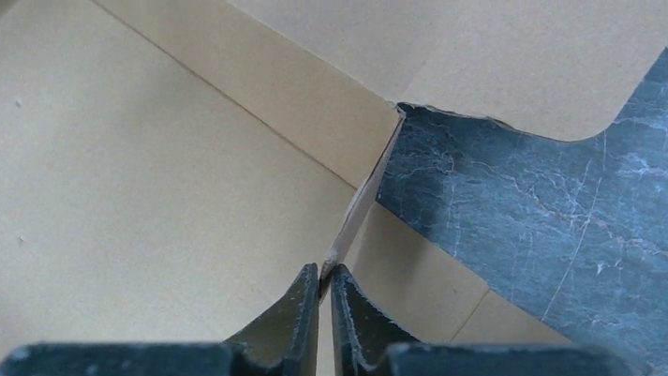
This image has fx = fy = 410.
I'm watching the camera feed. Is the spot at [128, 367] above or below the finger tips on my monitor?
below
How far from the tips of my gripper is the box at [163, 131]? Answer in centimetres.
12.1 centimetres
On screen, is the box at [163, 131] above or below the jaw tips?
above
